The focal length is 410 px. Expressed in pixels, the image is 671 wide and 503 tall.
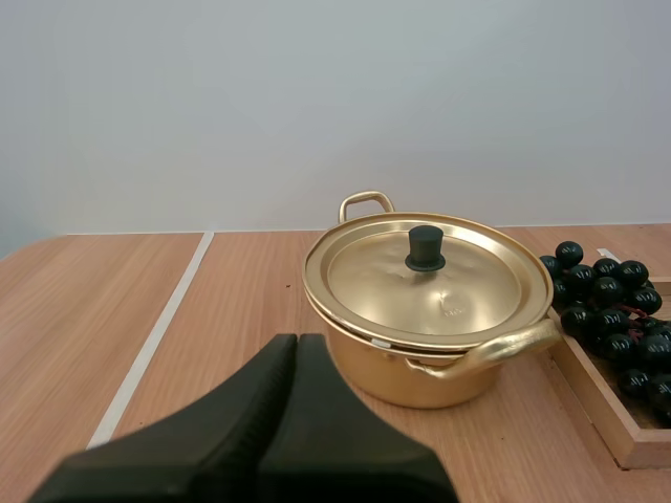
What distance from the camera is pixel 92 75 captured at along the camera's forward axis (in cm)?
40.5

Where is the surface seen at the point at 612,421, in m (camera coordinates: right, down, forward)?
(0.162, 0.105, 0.240)

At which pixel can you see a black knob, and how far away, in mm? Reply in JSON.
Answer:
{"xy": [424, 247], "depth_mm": 273}

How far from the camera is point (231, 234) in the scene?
494mm

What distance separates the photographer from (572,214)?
0.493 m

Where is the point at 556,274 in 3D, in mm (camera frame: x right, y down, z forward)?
(175, 23, 329)

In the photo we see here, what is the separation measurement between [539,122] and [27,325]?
53.4 cm

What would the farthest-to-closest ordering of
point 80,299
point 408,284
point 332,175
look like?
1. point 332,175
2. point 80,299
3. point 408,284

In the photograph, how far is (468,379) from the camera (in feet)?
0.825

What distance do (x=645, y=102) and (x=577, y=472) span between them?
15.35 inches

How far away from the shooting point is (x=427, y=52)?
400 millimetres

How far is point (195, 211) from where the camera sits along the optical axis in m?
0.484

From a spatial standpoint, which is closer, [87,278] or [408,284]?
[408,284]

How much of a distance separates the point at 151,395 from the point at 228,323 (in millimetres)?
85

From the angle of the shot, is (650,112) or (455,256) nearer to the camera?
(455,256)

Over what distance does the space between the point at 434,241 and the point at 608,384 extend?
157 millimetres

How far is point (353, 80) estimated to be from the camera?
1.351 ft

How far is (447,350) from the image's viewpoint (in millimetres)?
216
